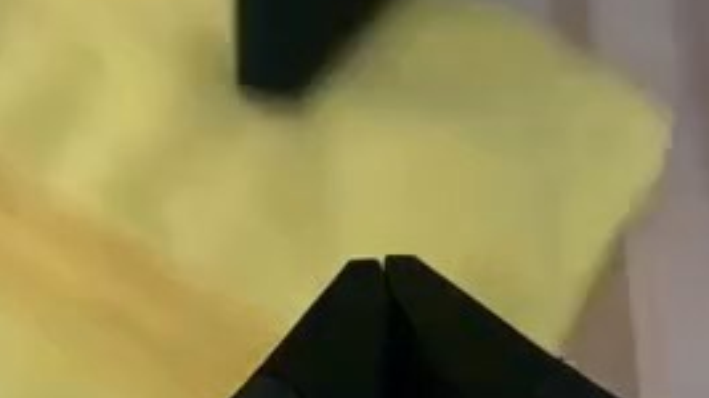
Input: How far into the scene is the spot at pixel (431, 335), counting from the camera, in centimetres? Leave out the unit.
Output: 8.2
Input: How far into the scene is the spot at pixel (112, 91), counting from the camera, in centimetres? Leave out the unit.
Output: 15.4
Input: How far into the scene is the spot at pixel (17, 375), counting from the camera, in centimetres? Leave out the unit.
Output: 13.3
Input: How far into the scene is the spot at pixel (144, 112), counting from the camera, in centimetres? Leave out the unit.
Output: 15.4
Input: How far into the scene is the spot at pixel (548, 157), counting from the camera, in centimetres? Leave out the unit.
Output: 16.4
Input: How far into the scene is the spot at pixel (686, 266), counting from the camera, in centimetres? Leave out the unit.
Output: 15.9
